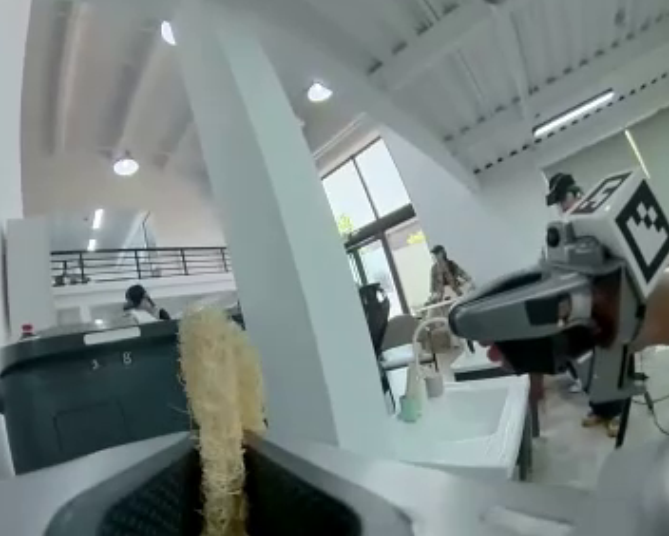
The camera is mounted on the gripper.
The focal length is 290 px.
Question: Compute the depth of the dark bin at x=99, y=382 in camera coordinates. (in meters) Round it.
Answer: Looks like 0.5 m.

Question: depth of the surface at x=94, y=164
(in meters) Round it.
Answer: The depth is 3.4 m.

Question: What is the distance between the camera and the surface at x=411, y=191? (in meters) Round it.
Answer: The camera is 6.0 m from the surface at x=411, y=191.

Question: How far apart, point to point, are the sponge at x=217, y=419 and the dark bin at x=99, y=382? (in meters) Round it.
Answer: Straight line: 0.6 m.

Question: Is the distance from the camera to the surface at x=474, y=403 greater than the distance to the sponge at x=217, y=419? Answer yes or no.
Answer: Yes

